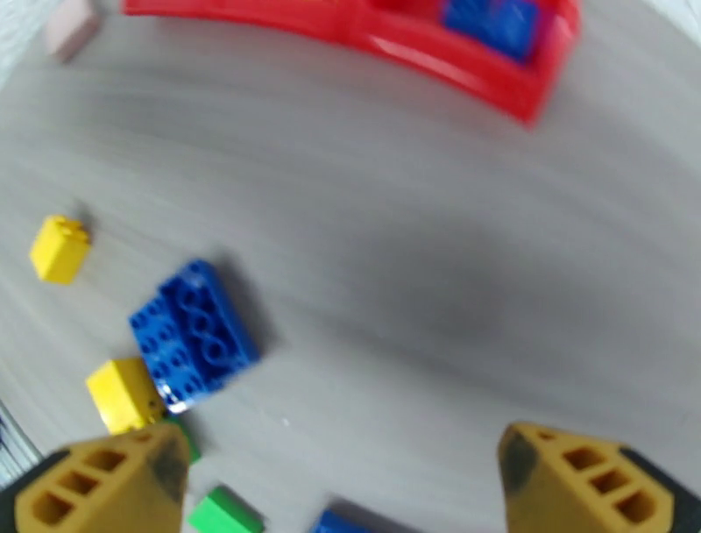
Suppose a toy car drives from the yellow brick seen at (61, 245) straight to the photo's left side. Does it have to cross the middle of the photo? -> no
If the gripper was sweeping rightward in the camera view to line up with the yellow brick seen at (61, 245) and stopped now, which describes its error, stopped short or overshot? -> overshot
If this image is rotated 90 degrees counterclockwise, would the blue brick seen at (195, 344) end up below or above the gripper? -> below
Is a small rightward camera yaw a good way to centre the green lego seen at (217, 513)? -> no
